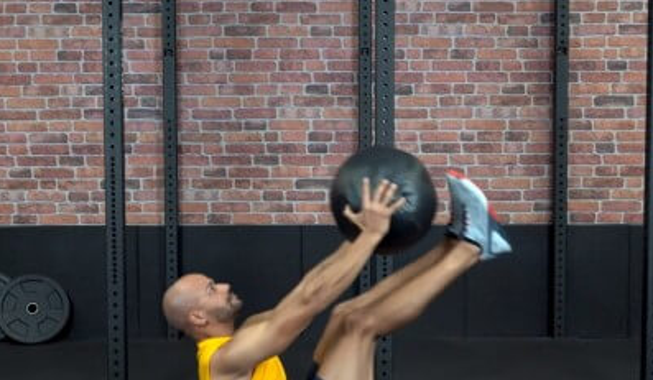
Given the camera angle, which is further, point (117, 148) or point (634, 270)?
point (634, 270)

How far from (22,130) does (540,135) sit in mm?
3406

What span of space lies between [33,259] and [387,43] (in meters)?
3.10

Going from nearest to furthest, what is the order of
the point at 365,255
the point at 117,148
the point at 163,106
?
the point at 365,255, the point at 117,148, the point at 163,106

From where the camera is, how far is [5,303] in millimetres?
5800

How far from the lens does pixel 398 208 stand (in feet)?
9.45

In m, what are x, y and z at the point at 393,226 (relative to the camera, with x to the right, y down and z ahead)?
(0.22, 0.12, 2.91)

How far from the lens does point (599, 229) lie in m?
5.95

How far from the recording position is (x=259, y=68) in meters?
5.94

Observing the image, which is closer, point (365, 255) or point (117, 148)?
point (365, 255)

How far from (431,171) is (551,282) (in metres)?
1.07

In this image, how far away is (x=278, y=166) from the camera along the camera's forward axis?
19.6 ft

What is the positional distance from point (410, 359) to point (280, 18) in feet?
7.65

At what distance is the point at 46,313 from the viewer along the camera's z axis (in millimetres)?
5822

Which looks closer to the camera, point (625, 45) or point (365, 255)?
point (365, 255)

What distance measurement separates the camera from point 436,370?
200 inches

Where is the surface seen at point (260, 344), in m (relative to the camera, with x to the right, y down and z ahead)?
(-0.21, 0.50, 2.93)

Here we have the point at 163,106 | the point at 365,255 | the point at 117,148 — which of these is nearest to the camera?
the point at 365,255

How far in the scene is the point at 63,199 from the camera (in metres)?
6.01

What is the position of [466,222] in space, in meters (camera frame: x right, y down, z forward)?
(0.47, 0.11, 3.07)

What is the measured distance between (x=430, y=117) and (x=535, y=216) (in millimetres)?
952

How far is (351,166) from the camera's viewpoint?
2.96 m

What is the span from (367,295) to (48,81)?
3.57 metres
